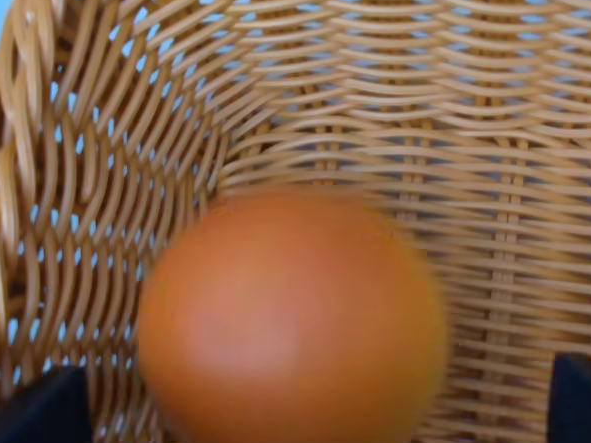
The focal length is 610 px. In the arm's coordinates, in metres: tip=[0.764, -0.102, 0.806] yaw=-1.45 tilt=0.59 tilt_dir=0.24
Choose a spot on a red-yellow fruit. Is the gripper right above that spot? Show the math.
Red-yellow fruit: at (290, 328)
Going straight down, the gripper lands at: (314, 386)
Offset right in the image ≈ -0.005 m
Offset up in the image ≈ 0.012 m
Image right, in the arm's axes = (cos(yaw), sin(yaw)) = (cos(-1.45), sin(-1.45)) = (0.121, -0.993)
Image up, in the arm's axes = (-sin(yaw), cos(yaw)) = (0.993, 0.121)
Move = offset right × image right + offset up × image up = -0.005 × (0.121, -0.993) + 0.012 × (0.993, 0.121) = (0.011, 0.006) m
Goal = tip + move = (0.764, -0.102) + (0.011, 0.006) = (0.775, -0.096) m
Length of the move = √(0.011² + 0.006²) = 0.013 m
Lined up (within 0.02 m)? 0.013 < 0.02, so yes
